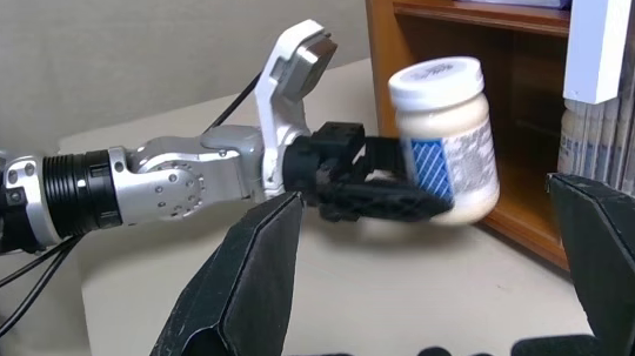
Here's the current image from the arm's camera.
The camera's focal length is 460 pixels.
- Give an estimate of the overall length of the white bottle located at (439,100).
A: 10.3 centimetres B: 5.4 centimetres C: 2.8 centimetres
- A
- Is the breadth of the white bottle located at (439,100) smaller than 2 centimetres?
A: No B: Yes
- A
